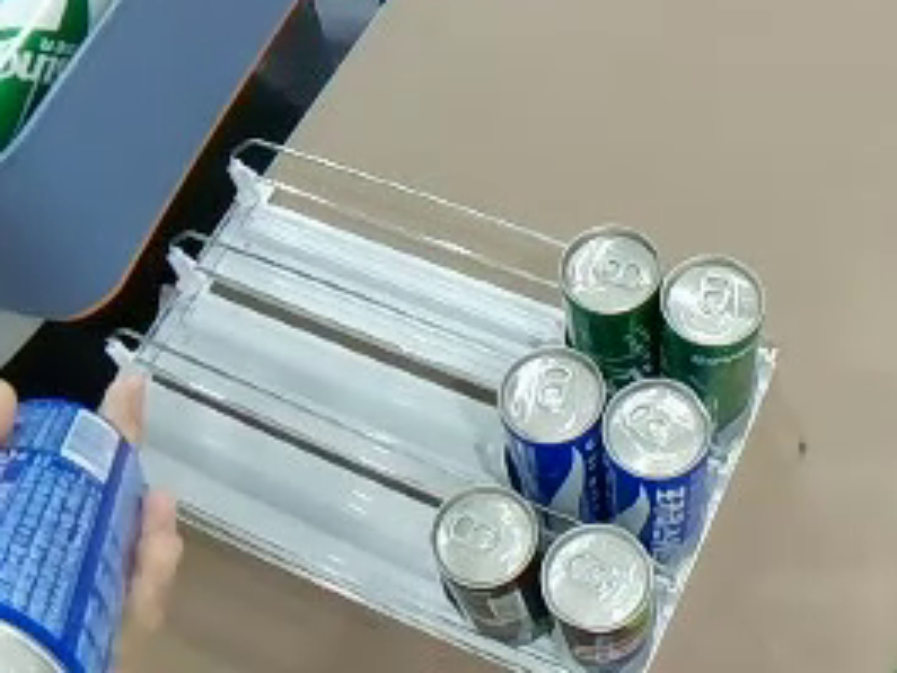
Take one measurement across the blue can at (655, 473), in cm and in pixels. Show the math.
True span ≈ 4.6 cm
Endpoints: (607, 473), (705, 473)
Apparent span = 705 − 607 = 98 px
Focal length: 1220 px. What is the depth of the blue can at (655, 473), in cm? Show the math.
Distance = focal length × true span / apparent span = 1220 × 4.6 / 98 = 57.3 cm
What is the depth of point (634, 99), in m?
0.839
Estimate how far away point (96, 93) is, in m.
0.471
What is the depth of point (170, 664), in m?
0.662
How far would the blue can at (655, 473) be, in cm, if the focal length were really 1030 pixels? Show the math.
Distance = focal length × true span / apparent span = 1030 × 4.6 / 98 = 48.3 cm
